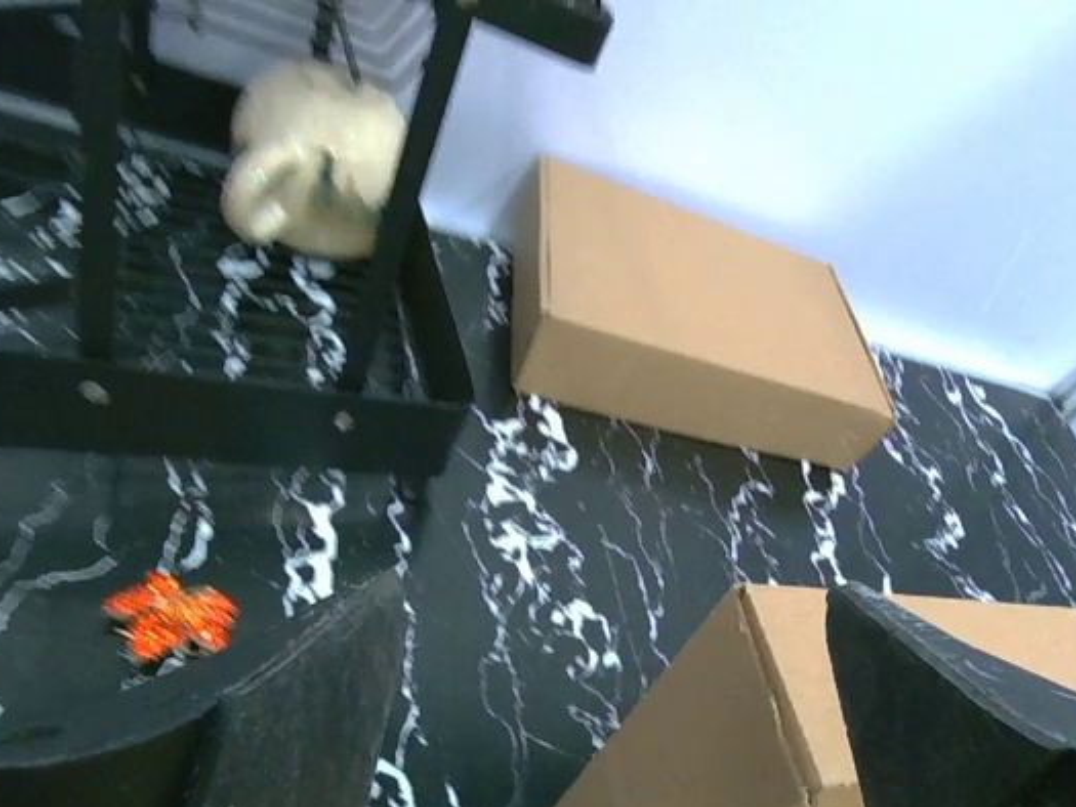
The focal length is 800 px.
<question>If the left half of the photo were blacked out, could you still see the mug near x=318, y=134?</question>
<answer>no</answer>
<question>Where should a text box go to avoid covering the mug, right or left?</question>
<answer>right</answer>
